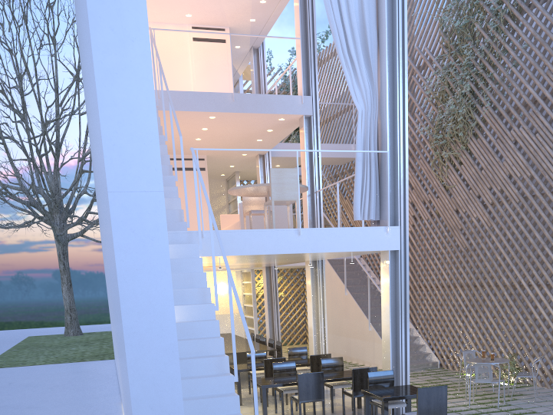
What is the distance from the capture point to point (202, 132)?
7.12 m

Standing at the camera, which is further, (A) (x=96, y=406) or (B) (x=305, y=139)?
(B) (x=305, y=139)

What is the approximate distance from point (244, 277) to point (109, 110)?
767 centimetres

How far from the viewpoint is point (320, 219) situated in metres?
6.53

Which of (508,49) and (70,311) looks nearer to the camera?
(508,49)

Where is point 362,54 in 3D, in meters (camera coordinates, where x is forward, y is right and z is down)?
(4.93, 0.60, -0.99)

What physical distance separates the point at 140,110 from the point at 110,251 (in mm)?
831

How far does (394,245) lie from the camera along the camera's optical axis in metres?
4.67

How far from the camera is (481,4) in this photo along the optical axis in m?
6.73

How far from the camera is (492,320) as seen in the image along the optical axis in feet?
20.3

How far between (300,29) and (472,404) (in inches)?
149

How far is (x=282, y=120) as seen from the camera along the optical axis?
22.2 ft

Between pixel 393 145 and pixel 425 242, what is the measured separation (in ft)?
9.08

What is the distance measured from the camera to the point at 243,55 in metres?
8.78

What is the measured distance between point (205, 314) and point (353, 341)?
4.33 meters

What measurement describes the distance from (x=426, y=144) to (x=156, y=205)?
5.58 metres

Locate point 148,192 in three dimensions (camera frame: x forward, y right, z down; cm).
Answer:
(240, -45, -4)

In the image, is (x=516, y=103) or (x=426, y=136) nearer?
(x=516, y=103)

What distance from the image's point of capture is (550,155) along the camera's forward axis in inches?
225

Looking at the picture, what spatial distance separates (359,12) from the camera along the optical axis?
16.2 ft

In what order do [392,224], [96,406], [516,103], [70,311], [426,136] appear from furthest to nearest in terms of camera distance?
[70,311] → [426,136] → [516,103] → [96,406] → [392,224]

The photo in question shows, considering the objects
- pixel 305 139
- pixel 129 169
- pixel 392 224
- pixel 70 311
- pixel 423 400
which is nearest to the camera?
pixel 129 169

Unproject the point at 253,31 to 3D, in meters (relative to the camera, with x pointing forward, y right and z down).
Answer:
(8.03, -0.24, -1.81)
